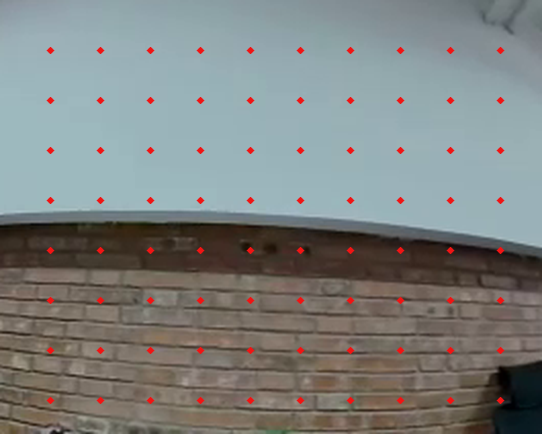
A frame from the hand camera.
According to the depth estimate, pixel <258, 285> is 36.1 inches from the camera.
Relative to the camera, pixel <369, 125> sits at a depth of 41.8 inches.
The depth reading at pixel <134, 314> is 31.7 inches.
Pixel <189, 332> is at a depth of 32.3 inches.
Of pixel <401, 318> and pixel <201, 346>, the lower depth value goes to pixel <201, 346>.
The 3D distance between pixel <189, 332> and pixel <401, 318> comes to 26.6 inches.
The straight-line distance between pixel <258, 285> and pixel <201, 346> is 9.9 inches.
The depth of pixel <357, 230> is 38.1 inches.
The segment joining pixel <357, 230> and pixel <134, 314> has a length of 28.0 inches.
